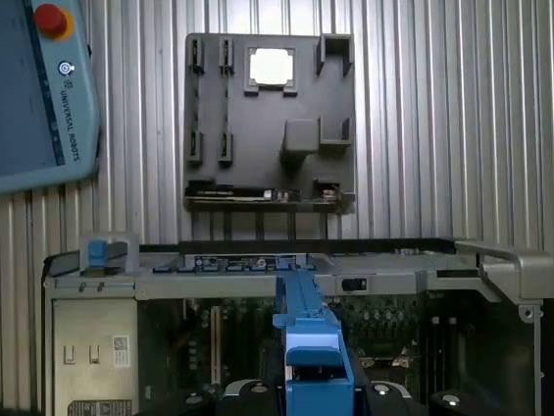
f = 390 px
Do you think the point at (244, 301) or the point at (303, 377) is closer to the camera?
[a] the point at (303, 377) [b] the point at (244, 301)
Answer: a
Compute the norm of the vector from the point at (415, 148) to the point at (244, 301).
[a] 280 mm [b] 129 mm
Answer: a
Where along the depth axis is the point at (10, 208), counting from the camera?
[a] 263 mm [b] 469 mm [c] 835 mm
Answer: b
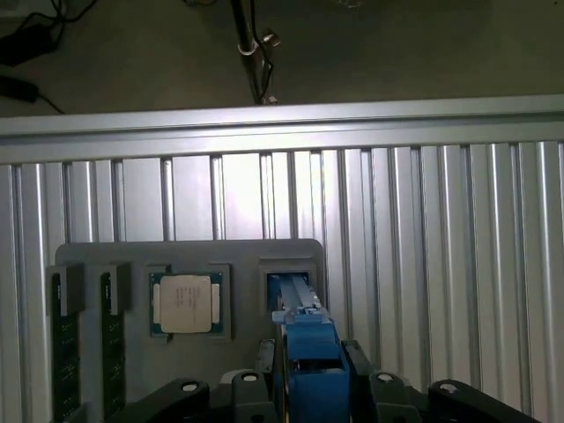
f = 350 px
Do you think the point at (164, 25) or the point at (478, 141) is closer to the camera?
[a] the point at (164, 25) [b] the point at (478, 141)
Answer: b
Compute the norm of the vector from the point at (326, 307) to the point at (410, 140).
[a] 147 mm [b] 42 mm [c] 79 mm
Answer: a
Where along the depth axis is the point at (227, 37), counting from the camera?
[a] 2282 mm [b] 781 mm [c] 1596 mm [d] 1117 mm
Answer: d
